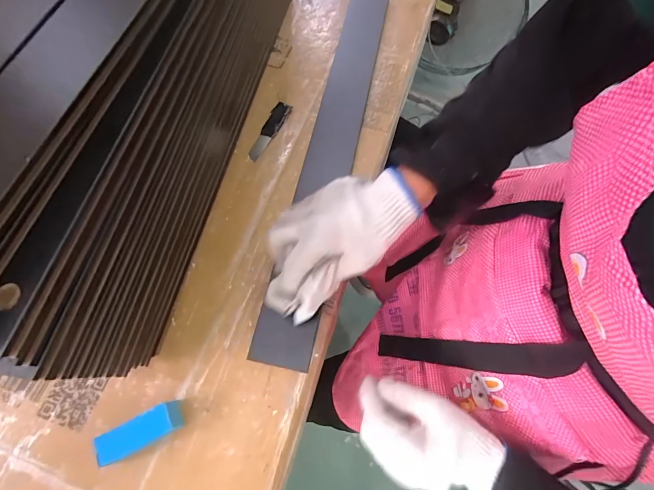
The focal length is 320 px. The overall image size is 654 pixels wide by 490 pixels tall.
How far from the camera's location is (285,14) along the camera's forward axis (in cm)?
55.3

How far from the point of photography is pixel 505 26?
1.175 m

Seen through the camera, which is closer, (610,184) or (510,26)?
(610,184)

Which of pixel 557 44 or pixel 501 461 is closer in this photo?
pixel 557 44

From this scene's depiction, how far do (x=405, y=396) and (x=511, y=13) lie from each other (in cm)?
138.7

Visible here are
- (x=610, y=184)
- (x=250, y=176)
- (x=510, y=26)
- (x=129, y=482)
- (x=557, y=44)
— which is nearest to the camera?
(x=610, y=184)

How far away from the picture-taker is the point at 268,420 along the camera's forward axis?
0.306 metres

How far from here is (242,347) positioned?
0.331 m

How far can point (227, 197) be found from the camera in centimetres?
40.7

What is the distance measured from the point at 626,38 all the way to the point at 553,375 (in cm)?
27.2

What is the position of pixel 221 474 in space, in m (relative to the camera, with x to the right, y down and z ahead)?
(-0.095, 0.207, 0.292)

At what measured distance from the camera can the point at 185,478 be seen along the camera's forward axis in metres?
0.291

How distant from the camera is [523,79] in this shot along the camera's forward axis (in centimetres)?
27.0

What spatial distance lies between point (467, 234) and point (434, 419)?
0.715 ft

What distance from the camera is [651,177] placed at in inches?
6.25

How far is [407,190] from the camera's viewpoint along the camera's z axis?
0.971ft

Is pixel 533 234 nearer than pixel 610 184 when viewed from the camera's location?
No

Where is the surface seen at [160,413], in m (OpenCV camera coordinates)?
(-0.149, 0.150, 0.289)

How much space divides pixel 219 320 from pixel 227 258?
7.0 cm

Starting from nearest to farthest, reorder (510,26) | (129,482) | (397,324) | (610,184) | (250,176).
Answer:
(610,184)
(129,482)
(250,176)
(397,324)
(510,26)

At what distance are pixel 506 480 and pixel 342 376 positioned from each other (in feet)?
0.929

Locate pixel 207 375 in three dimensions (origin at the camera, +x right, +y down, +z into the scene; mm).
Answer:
(-119, 130, 322)

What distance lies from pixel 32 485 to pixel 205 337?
0.603 ft
